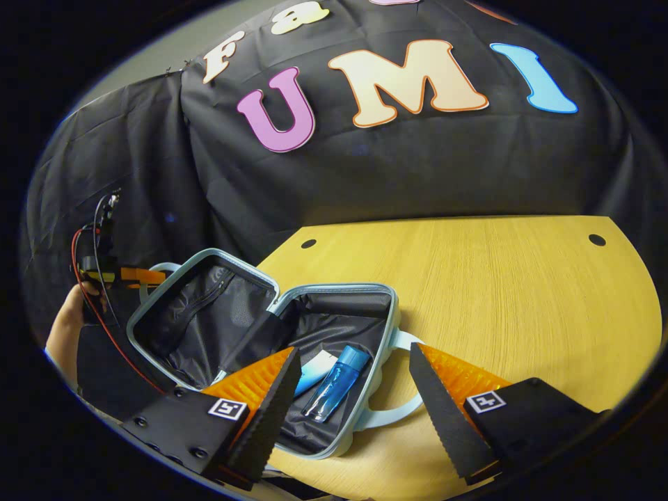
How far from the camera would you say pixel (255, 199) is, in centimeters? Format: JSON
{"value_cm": 80.7}
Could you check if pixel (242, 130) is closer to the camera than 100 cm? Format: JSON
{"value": true}
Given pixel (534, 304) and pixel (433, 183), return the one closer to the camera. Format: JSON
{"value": "pixel (534, 304)"}
